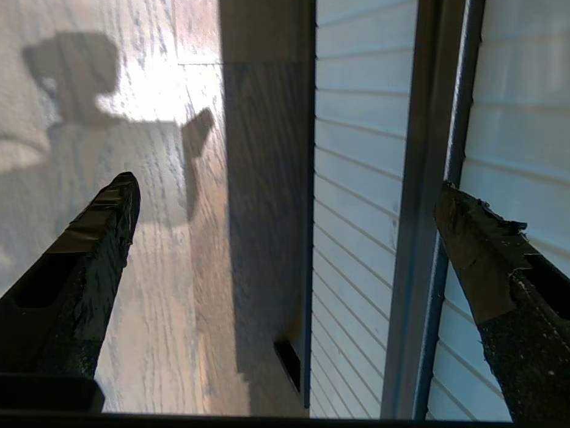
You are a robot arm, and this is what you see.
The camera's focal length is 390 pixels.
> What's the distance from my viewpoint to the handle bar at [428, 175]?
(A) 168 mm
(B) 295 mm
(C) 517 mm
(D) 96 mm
A
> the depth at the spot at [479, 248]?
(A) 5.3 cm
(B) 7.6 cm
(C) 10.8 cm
C
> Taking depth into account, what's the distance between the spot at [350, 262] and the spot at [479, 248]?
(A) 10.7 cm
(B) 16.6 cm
B
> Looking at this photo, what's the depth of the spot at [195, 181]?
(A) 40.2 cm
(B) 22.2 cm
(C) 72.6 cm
A
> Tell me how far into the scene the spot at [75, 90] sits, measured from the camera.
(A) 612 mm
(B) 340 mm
B
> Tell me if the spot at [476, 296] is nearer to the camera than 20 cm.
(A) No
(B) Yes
B
